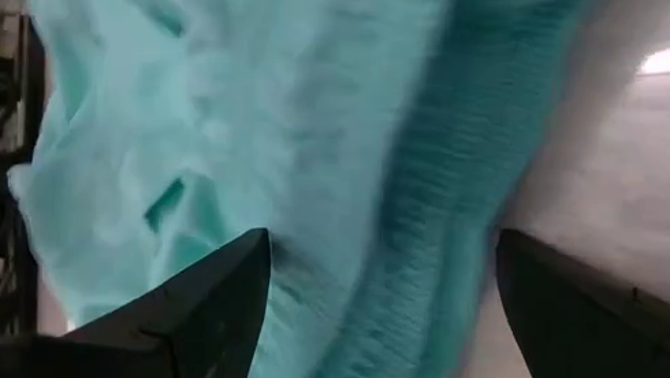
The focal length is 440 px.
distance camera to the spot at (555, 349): 8 centimetres.
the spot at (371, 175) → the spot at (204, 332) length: 5 centimetres.
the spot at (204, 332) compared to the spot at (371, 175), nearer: The spot at (204, 332).
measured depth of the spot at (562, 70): 10 centimetres.
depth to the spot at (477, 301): 12 centimetres.
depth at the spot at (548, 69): 10 centimetres.
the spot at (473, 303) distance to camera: 11 centimetres.
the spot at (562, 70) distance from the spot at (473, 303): 6 centimetres.
